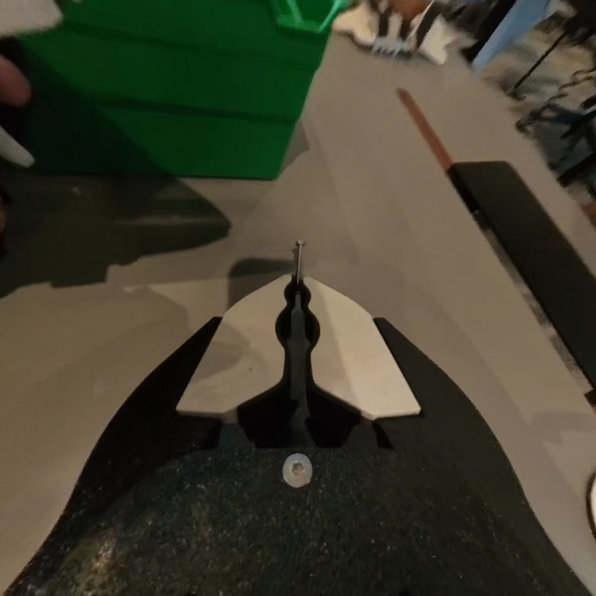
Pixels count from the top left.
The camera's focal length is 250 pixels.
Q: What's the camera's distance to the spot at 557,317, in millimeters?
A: 220 mm.
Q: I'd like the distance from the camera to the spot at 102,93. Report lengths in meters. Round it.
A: 0.12 m.
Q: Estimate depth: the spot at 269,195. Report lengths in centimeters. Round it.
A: 19 cm.
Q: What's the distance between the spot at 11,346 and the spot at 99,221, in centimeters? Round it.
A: 8 cm.
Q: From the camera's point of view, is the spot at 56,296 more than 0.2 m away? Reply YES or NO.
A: NO.
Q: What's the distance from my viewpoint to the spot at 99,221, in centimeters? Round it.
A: 15 cm.
